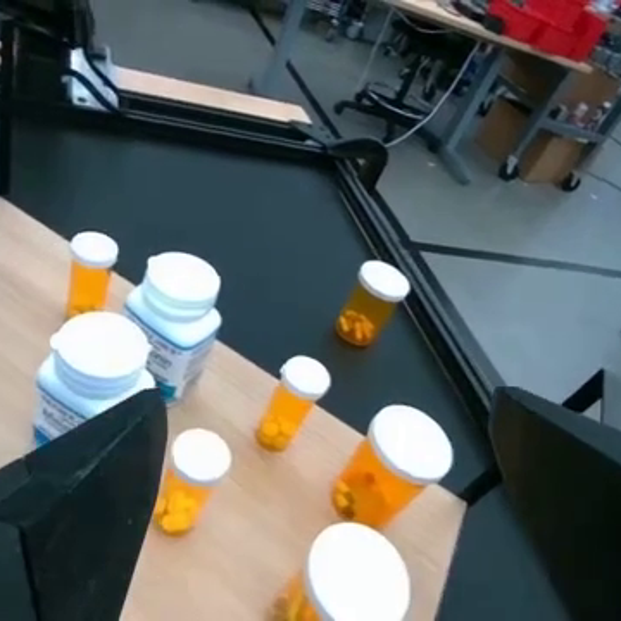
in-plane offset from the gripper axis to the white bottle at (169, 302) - left: 6.5cm and down: 4.1cm
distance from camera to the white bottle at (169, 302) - 29.0cm
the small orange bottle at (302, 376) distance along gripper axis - 17.9cm
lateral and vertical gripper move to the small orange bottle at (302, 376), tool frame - right: 0.4cm and down: 8.5cm
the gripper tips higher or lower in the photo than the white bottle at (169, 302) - lower
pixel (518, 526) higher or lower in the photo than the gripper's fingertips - lower
